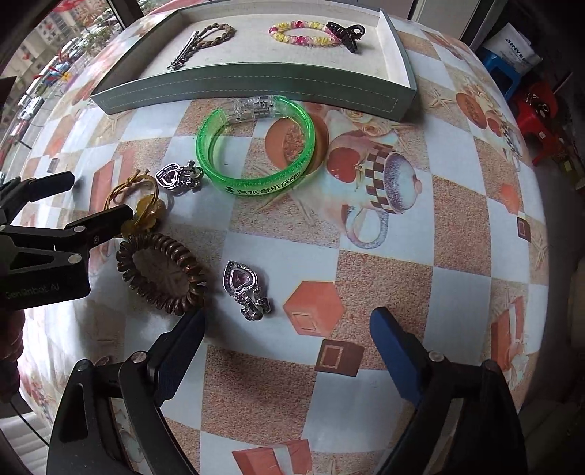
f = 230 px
### Check the length of the small metal charm at pixel x=240, y=281.
A: 15 cm
B: 7 cm
C: 2 cm
D: 3 cm
D

### Checking: how far is the small metal charm at pixel x=240, y=281 from my camera right now?
A: 12 cm
B: 18 cm
C: 8 cm
A

